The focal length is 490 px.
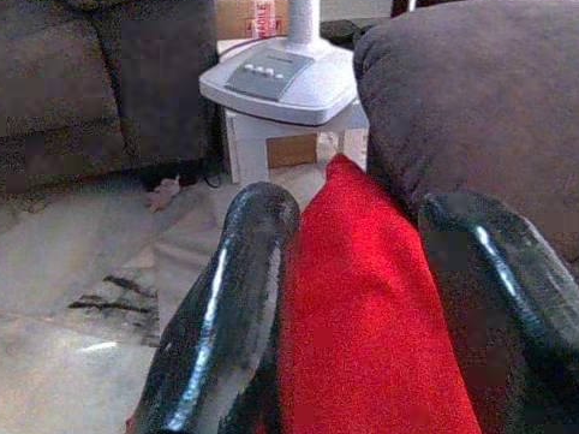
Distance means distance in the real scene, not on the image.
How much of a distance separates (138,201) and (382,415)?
3.101 ft

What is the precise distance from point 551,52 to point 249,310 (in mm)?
423

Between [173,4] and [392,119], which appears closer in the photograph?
[392,119]

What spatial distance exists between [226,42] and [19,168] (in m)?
0.495

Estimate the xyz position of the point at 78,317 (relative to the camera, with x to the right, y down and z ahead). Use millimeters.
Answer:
(-374, 179, 889)

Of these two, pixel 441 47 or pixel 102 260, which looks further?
pixel 102 260

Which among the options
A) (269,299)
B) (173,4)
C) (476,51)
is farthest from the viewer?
(173,4)

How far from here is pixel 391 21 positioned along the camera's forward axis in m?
0.455

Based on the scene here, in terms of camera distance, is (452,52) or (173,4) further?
(173,4)

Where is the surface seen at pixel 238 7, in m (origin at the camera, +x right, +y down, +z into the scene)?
(-0.104, -0.435, 1.006)

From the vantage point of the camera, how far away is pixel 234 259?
7.0 centimetres

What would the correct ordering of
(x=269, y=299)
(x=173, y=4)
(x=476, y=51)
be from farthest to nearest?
(x=173, y=4)
(x=476, y=51)
(x=269, y=299)

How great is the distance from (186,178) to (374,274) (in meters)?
0.875

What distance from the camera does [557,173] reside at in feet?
1.171

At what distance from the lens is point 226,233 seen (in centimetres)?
8.2

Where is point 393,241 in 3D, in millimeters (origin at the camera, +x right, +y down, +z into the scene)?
(79, 18, 364)

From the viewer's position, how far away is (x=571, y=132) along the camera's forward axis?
0.362 metres

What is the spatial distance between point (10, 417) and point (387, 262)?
693 mm

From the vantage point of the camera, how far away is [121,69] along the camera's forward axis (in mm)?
941

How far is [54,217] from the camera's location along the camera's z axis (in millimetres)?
1095

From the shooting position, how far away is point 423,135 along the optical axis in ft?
1.228

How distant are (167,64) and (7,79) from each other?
27.9cm

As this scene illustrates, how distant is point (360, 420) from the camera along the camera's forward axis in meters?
0.294
